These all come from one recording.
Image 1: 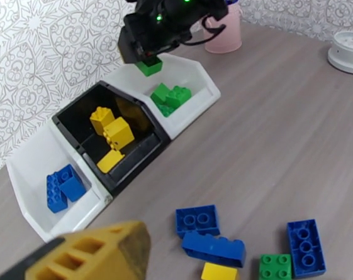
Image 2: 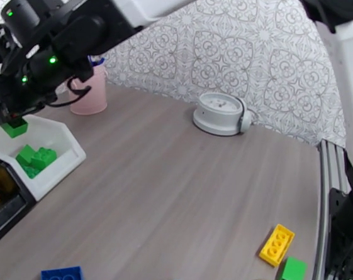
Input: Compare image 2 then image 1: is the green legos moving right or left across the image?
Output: Right
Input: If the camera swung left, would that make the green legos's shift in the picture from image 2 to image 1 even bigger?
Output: Yes
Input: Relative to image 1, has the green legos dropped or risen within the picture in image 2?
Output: Dropped
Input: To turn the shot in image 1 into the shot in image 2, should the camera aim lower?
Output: No
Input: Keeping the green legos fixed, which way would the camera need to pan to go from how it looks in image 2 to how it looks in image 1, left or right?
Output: Left
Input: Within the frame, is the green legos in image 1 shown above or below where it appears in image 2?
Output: Above
